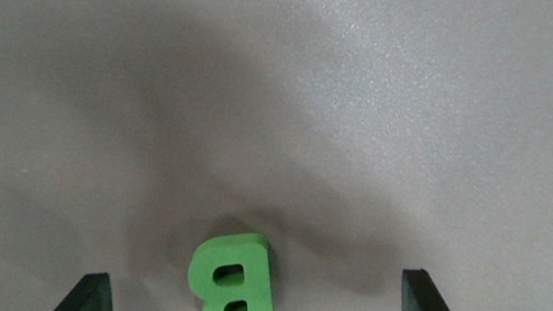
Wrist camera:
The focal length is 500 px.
What three-part shift, in the hand's frame, reaches the green letter @ (229, 274)? No need to be exact. left 1 centimeter, up 1 centimeter and back 1 centimeter
